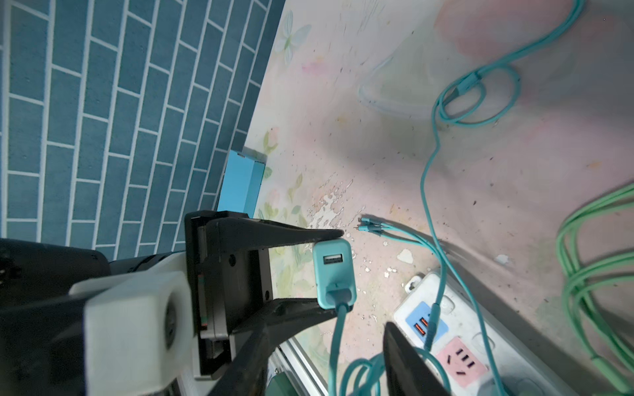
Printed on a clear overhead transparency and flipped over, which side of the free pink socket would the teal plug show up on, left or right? Right
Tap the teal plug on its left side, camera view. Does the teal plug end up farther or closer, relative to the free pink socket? Closer
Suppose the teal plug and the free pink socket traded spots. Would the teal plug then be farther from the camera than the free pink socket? Yes
